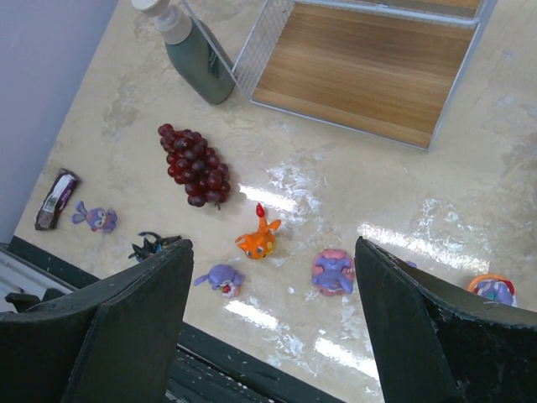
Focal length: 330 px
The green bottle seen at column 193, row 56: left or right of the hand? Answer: Left
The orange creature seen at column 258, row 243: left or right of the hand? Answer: Left
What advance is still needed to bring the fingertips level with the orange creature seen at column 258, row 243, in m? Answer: About 0.165 metres
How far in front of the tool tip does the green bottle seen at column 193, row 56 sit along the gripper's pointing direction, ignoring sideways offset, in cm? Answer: About 39.0 centimetres
